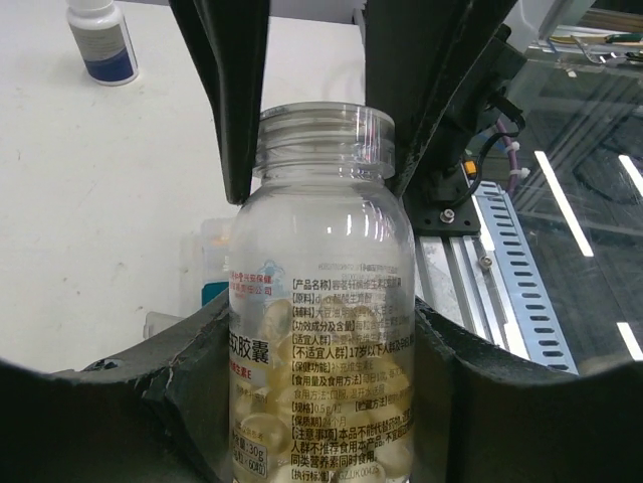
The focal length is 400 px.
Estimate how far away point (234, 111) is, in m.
0.09
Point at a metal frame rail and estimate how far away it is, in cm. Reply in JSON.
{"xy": [507, 273], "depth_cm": 35.5}
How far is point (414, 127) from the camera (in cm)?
10.3
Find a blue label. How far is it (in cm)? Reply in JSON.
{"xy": [101, 41], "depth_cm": 37.9}
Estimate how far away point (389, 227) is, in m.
0.09
